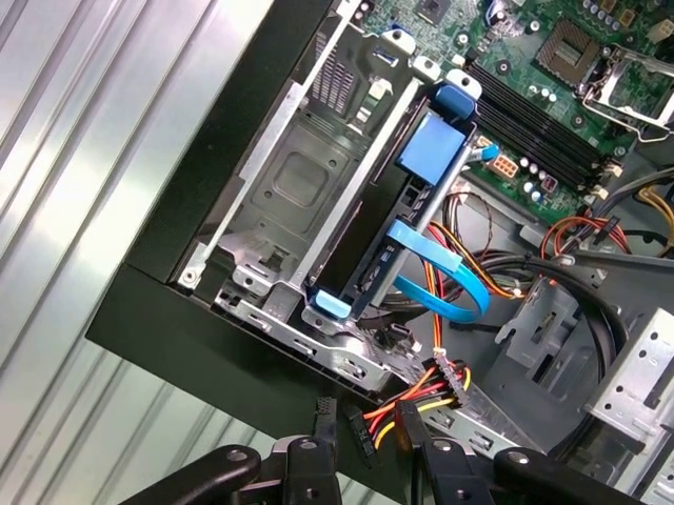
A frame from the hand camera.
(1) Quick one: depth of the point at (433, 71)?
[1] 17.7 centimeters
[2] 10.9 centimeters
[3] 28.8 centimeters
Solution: [1] 17.7 centimeters
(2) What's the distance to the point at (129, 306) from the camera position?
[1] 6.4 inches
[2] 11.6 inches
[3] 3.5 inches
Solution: [1] 6.4 inches
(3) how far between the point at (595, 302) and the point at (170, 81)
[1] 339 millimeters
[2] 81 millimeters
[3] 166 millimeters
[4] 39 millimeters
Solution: [1] 339 millimeters
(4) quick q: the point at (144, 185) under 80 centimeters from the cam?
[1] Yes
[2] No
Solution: [1] Yes
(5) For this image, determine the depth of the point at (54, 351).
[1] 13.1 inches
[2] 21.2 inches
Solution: [1] 13.1 inches
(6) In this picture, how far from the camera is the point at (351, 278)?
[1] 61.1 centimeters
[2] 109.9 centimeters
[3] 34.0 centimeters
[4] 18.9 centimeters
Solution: [4] 18.9 centimeters
